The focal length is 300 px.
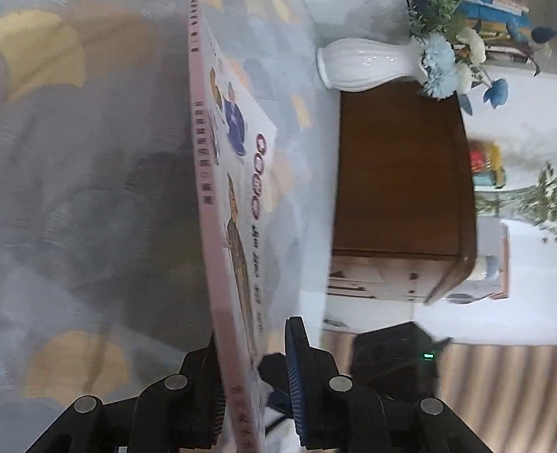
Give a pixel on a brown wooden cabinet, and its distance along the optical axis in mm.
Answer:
(399, 177), 461 mm

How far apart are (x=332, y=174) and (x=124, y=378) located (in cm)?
41.8

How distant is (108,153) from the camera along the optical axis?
118 millimetres

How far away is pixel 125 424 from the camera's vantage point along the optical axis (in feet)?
0.190

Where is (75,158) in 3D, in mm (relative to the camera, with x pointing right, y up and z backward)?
(-84, 30, -103)

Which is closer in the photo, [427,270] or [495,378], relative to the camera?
[427,270]

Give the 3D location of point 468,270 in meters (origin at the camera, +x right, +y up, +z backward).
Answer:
(0.307, -0.065, -0.411)

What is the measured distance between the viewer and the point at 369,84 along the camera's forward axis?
16.47 inches

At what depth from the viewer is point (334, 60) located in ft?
1.333

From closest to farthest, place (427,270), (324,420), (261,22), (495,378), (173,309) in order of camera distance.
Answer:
1. (324,420)
2. (173,309)
3. (261,22)
4. (427,270)
5. (495,378)

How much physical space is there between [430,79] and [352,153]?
0.194 meters

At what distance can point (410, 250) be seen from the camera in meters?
0.424

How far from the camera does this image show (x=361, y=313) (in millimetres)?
1605

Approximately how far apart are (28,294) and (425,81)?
49.4 cm

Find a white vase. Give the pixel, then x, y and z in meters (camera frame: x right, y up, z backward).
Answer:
[365,64], at (0.133, 0.244, -0.394)

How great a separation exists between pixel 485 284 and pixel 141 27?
116.6 centimetres

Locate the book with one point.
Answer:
(230,226)

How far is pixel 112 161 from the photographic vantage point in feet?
0.396

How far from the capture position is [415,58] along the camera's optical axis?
358 mm

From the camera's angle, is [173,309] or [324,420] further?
[173,309]
